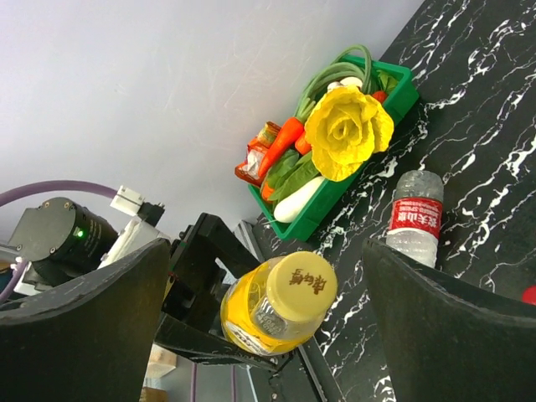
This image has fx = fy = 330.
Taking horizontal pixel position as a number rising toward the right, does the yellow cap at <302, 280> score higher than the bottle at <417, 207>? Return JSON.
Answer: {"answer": "no"}
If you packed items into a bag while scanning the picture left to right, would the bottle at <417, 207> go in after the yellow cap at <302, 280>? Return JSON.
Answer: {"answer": "yes"}
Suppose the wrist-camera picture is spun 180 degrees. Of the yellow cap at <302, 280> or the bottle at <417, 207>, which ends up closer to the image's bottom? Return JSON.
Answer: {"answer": "the bottle"}
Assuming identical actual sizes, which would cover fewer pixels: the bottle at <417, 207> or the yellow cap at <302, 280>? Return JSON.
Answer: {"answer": "the bottle"}
